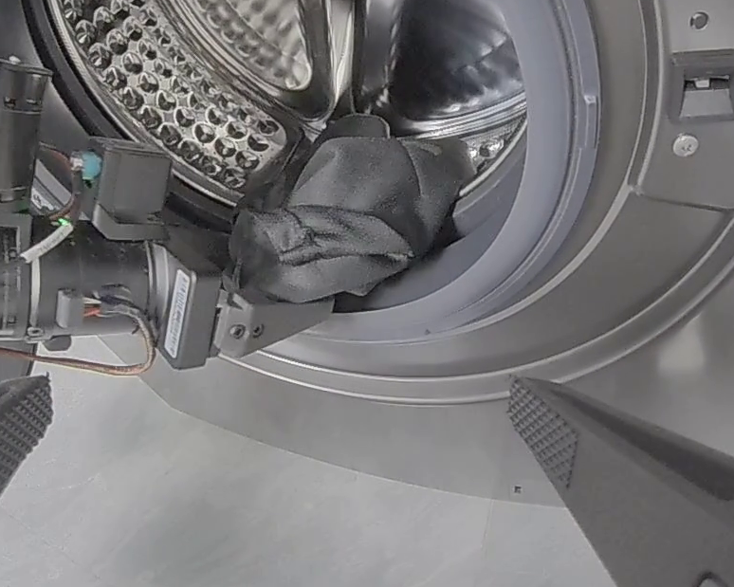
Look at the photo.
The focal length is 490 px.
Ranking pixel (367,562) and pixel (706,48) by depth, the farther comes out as pixel (367,562).
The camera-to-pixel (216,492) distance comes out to 586 millimetres.
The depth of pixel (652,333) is 223 millimetres.
